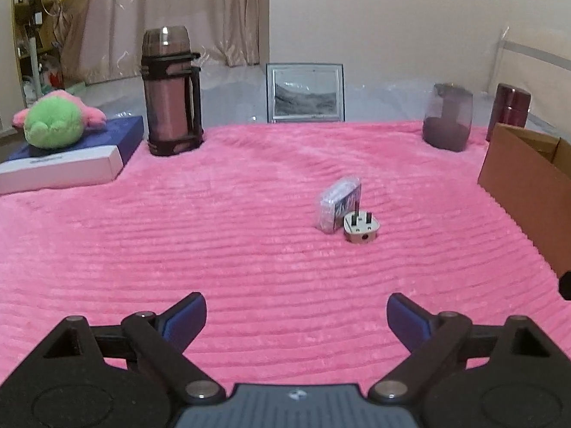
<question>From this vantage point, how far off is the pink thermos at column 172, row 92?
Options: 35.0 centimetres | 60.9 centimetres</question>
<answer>60.9 centimetres</answer>
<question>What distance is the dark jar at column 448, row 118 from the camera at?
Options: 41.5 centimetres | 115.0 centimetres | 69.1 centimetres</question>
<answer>69.1 centimetres</answer>
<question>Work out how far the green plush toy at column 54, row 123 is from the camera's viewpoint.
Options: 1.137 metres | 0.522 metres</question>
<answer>0.522 metres</answer>
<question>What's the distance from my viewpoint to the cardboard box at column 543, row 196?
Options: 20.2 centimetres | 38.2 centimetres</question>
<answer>38.2 centimetres</answer>
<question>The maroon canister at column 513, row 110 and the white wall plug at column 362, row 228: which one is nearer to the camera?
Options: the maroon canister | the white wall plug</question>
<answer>the white wall plug</answer>
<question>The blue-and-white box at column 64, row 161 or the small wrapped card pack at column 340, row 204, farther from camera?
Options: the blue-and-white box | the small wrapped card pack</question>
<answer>the blue-and-white box</answer>
